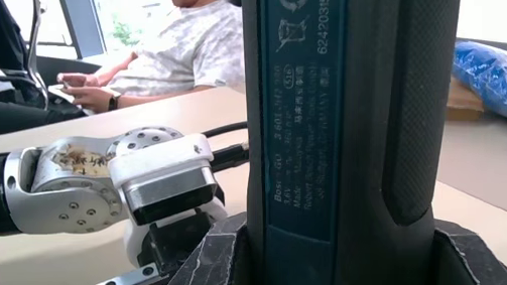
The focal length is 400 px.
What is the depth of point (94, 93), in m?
1.04
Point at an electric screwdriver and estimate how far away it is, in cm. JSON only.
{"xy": [349, 57], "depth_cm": 5.8}
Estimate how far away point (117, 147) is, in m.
0.26
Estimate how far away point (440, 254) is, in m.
0.08
